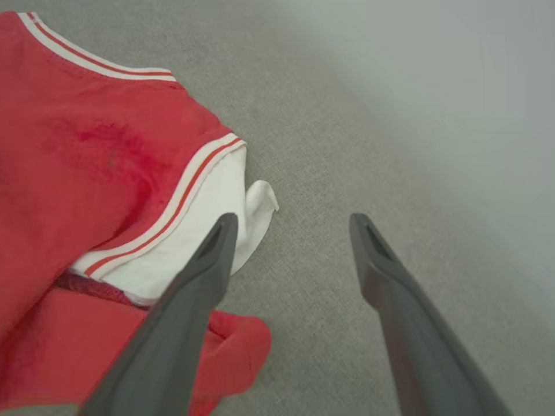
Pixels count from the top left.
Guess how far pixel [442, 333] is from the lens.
2.5 in

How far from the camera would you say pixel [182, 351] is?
2.5 in

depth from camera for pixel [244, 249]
8.3 in

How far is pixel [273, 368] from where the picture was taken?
7.4 in

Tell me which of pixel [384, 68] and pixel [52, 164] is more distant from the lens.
Pixel [384, 68]

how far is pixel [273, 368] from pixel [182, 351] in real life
5.8 in

